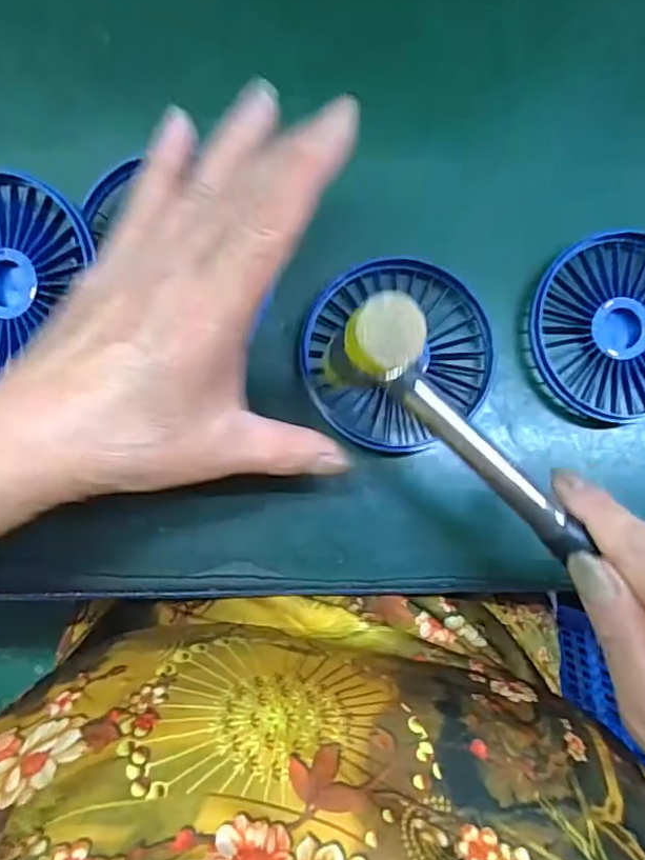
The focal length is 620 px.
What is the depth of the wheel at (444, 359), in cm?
29.0
